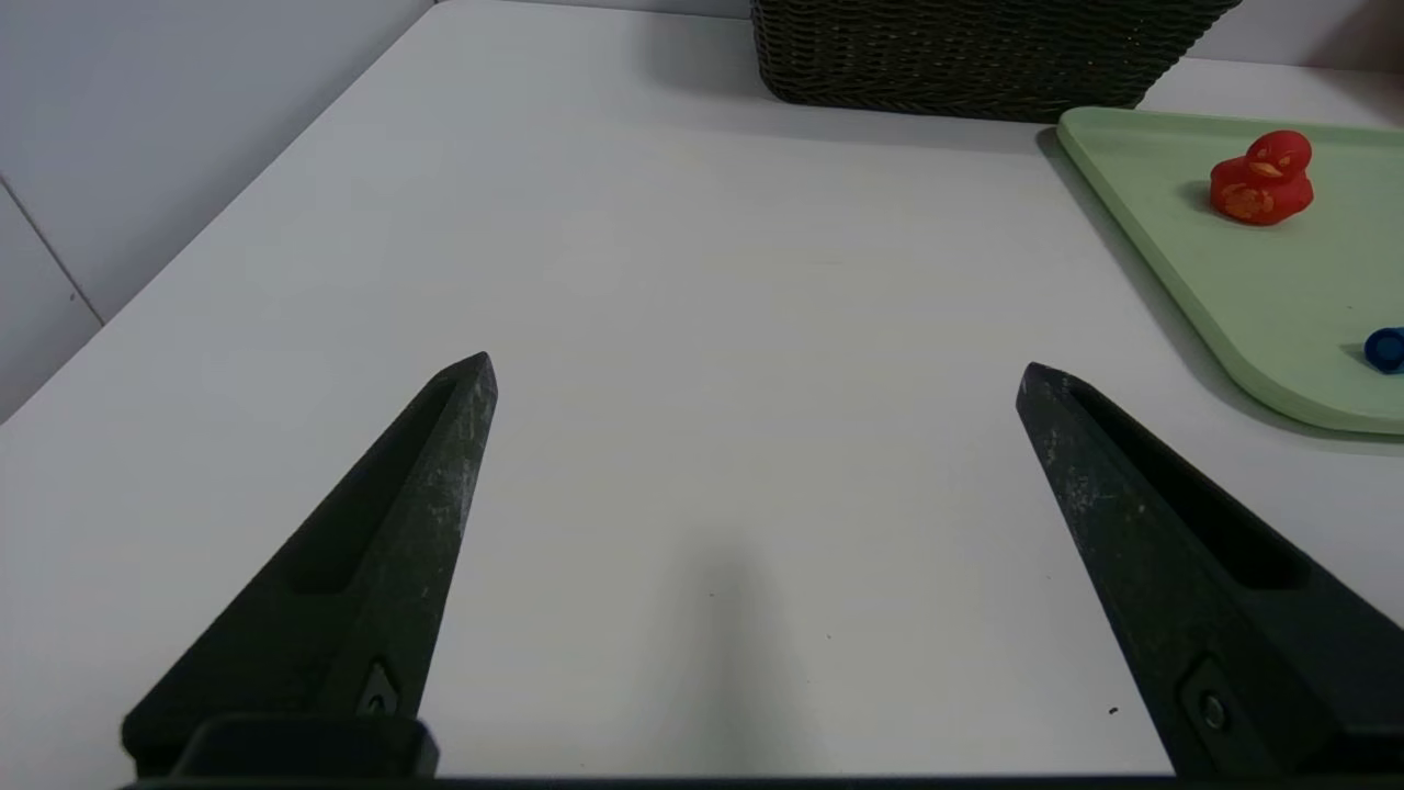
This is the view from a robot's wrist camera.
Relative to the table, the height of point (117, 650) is 0.0 centimeters.
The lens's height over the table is 17.5 centimeters.
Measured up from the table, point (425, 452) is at 10.3 centimeters.
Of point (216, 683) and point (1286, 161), point (1286, 161) is lower.
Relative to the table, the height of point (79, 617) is 0.0 centimeters.
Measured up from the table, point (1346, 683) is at 11.5 centimeters.
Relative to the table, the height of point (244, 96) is 2.5 centimeters.
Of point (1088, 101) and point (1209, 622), point (1088, 101) is lower.
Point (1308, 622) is 11.3 centimeters above the table.
